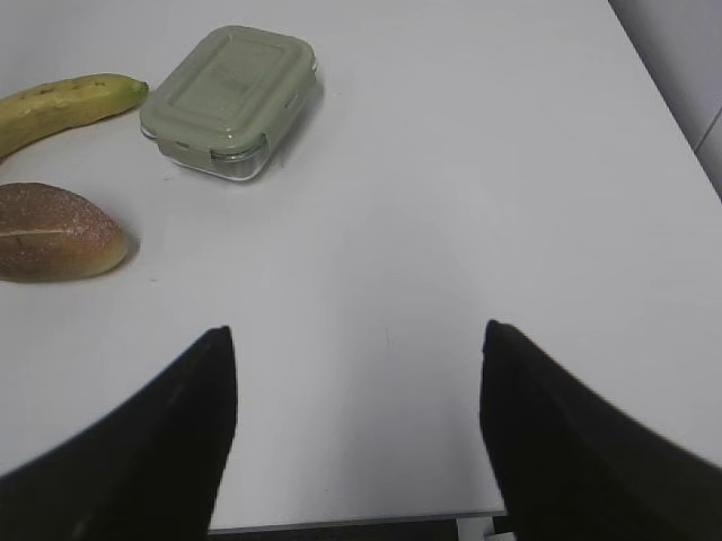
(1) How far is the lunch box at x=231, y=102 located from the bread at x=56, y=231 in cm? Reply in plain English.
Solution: About 15.3 cm apart.
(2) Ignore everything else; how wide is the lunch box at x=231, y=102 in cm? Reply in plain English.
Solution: Something like 10.7 cm.
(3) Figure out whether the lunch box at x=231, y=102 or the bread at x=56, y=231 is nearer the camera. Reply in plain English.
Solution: It's the bread.
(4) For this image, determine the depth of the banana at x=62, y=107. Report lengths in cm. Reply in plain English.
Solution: I'd say 47.1 cm.
